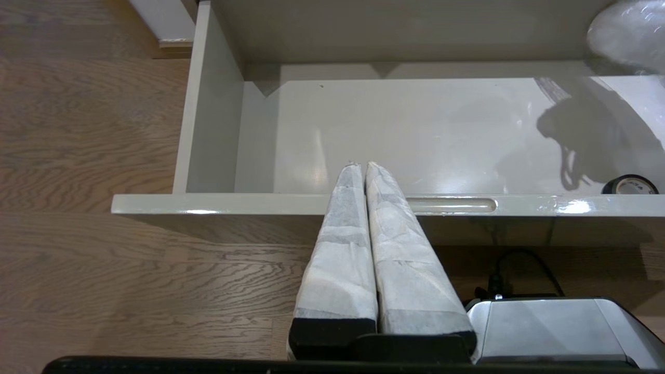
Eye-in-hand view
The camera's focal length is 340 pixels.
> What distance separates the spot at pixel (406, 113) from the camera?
Looks like 545 mm.
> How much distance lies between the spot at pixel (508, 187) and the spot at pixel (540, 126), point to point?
About 116 mm.
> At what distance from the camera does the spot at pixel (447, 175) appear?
Roughly 515 mm.
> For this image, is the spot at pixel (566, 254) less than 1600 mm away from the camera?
yes
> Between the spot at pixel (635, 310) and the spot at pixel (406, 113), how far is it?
Estimated: 740 mm.
